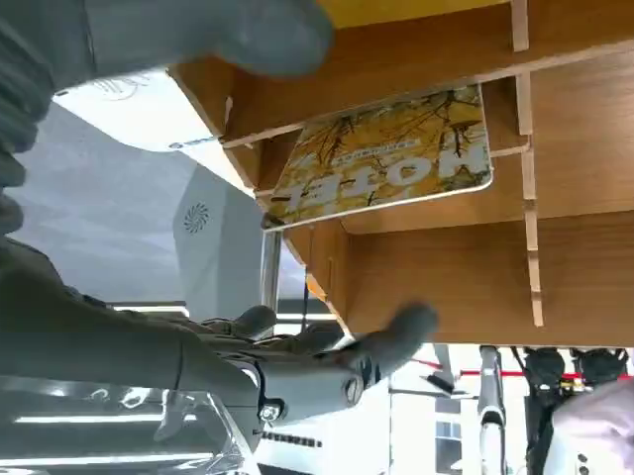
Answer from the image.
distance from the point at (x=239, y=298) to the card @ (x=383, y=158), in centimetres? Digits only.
114.5
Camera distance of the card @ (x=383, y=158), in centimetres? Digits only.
10.3
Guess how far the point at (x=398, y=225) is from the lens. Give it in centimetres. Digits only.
23.5
